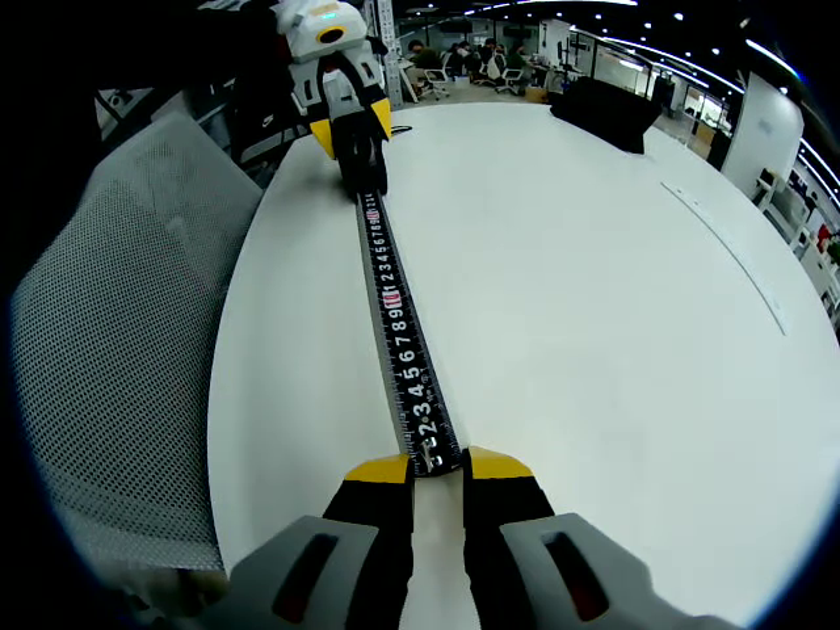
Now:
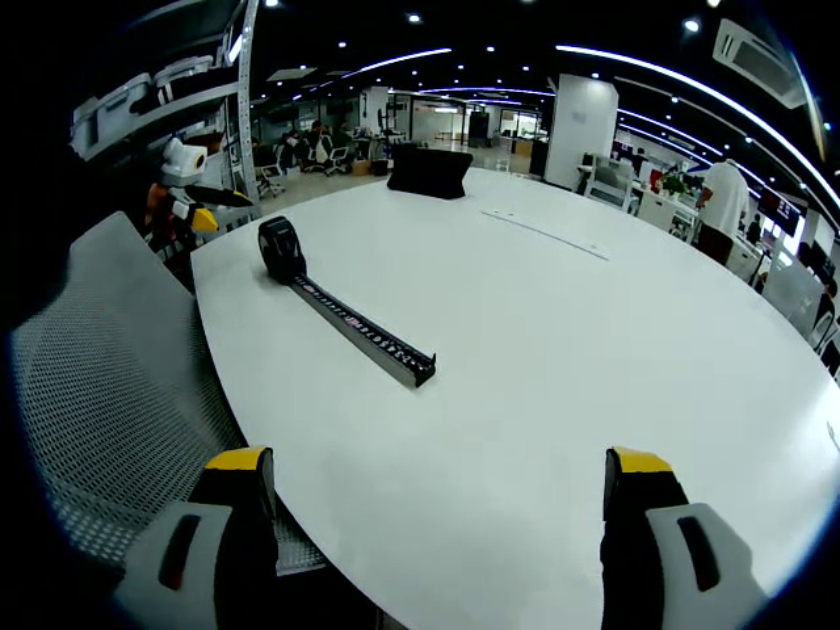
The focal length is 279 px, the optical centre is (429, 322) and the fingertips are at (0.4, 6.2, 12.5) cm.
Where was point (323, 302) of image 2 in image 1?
[375, 242]
